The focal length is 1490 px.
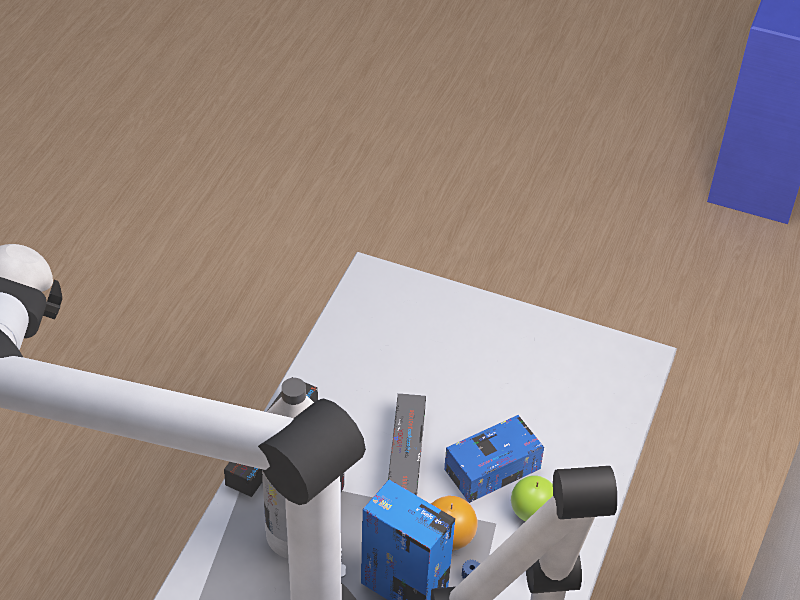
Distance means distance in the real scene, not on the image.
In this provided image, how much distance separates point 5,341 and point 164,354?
55.27 inches

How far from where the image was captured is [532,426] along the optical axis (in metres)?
2.169

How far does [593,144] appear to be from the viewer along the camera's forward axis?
3.550 metres

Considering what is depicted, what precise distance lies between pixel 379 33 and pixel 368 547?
2160mm

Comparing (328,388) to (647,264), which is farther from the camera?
(647,264)

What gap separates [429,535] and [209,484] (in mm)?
1088

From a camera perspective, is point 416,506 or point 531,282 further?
point 531,282

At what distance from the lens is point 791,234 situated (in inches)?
132.31

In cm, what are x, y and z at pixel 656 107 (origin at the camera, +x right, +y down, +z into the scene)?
(63.0, -47.2, 365.2)

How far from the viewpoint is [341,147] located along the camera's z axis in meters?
3.513

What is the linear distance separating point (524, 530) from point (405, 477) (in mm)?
403

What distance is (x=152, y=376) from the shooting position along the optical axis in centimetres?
301.7

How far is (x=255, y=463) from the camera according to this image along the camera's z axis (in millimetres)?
1569

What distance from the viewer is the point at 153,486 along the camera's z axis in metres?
2.832

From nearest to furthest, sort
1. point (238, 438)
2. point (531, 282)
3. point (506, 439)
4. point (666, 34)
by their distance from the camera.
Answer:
point (238, 438) < point (506, 439) < point (531, 282) < point (666, 34)

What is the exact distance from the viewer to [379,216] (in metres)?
3.357

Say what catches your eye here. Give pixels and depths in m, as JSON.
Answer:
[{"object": "bowl", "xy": [25, 266], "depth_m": 1.887}]

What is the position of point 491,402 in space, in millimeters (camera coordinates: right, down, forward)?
(135, 151, 2197)
